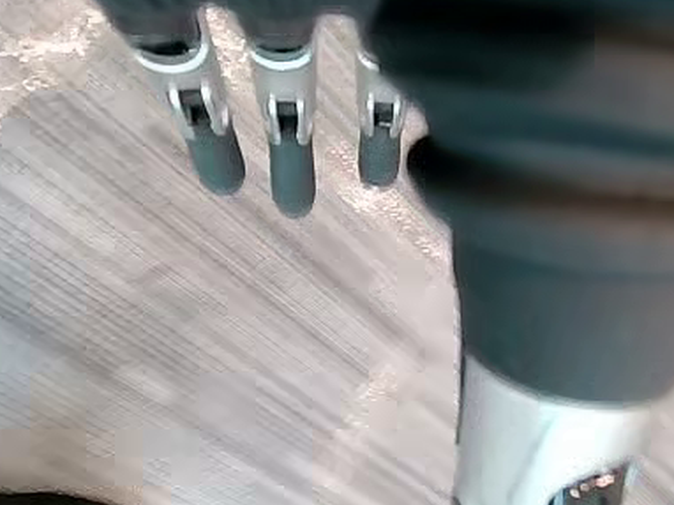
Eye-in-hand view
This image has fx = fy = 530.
Q: What distance separates the point at (482, 269) from the camera, in centimetres? Number only.
A: 7.4
Q: Need to know the nearer one: the point at (150, 20) or the point at (267, 389).
A: point at (150, 20)
Q: Distance between the point at (143, 255) and the point at (203, 493) please
Measure in centimetres. Number only.
A: 26.1
Q: Is the point at (143, 255) more distant from the camera than 80 centimetres? Write 1 for yes and 0 for no.
A: 0
Q: Please tell me the depth of the point at (122, 488) as seen from the camera. Measure in centimetres. Number only.
A: 54.3
Q: Estimate the true distance between the point at (122, 488) and the point at (482, 269). Measure in centimetres. Number only.
A: 57.5
